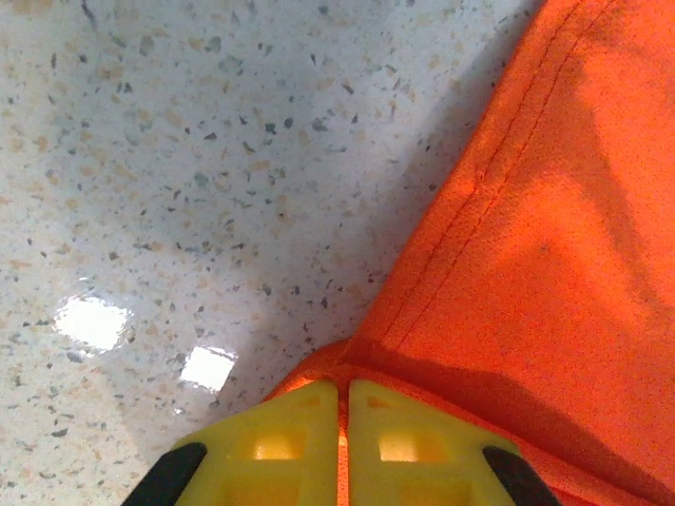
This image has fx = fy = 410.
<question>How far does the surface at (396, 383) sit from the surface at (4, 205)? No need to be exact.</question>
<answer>The distance from the surface at (4, 205) to the surface at (396, 383) is 111 millimetres.</answer>
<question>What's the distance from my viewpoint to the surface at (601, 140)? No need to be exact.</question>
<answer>The camera is separated from the surface at (601, 140) by 117 millimetres.</answer>
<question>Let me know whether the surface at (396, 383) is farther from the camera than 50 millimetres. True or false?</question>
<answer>True</answer>
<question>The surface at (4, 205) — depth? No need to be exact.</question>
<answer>The camera depth at the surface at (4, 205) is 97 millimetres.</answer>
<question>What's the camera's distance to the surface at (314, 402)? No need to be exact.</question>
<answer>Measured from the camera, the surface at (314, 402) is 79 millimetres away.</answer>
